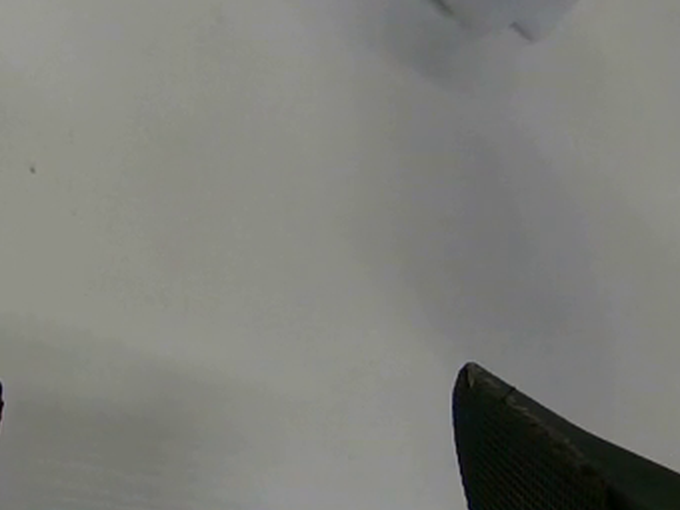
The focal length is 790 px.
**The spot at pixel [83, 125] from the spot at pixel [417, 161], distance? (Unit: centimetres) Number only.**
14.4

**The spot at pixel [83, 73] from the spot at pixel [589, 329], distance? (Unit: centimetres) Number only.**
26.9

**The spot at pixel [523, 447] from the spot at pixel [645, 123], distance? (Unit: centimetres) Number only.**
36.9

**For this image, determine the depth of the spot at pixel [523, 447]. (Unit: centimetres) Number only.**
11.0

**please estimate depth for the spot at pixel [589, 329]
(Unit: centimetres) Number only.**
39.7

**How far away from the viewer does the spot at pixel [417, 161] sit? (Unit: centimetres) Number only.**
33.5

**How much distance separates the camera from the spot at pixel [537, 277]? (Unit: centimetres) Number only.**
37.5

